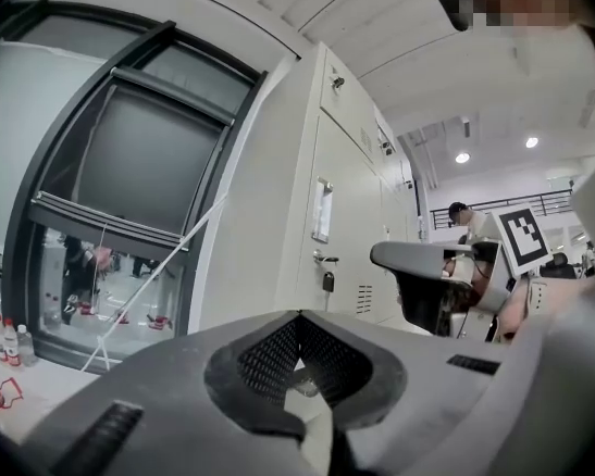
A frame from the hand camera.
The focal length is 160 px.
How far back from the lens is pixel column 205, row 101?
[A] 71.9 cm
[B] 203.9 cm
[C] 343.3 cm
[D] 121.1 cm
[A] 71.9 cm
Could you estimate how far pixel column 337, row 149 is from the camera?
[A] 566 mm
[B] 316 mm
[B] 316 mm
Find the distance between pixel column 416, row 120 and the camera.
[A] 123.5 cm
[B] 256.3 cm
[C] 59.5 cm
[A] 123.5 cm
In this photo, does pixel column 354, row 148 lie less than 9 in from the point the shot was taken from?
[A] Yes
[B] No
[B] No
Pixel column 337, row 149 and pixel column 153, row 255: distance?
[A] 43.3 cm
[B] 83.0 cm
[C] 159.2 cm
[B] 83.0 cm
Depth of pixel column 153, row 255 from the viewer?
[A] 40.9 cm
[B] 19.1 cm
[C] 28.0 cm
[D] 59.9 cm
[D] 59.9 cm
